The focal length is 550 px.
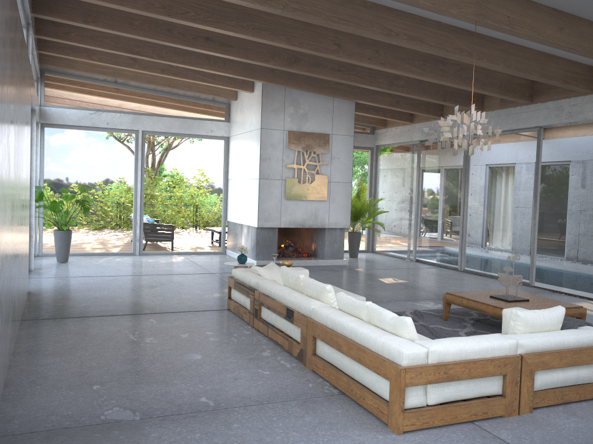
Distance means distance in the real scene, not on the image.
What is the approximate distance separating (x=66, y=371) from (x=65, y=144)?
26.0ft

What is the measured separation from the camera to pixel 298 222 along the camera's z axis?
11.0 metres

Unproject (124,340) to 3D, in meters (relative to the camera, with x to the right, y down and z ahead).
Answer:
(-1.65, 1.14, 5.31)

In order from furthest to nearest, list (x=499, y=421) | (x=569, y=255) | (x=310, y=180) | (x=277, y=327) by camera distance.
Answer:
1. (x=569, y=255)
2. (x=310, y=180)
3. (x=277, y=327)
4. (x=499, y=421)

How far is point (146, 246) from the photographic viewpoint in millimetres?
11990

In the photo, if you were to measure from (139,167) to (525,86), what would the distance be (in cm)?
770

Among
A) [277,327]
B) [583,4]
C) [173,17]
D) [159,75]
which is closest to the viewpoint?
[277,327]

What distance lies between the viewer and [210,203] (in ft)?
41.0

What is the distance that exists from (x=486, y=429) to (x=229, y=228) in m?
9.44

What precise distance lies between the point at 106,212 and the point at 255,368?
26.3 ft

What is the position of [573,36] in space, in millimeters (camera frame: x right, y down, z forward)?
(3236, -2173, 6480)

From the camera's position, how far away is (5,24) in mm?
3644

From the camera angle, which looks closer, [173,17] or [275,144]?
[173,17]

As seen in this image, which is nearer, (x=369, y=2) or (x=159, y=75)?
(x=369, y=2)

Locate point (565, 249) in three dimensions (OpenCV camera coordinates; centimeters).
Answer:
(672, 68, 1391)

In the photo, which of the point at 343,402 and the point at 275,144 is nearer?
the point at 343,402

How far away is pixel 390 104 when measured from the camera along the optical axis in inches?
434

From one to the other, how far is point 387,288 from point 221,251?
4978mm

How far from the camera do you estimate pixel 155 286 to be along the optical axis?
8205mm

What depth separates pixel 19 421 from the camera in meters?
3.42

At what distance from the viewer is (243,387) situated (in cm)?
418

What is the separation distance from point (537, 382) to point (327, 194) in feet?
24.8

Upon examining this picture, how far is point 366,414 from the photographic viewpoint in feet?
12.3
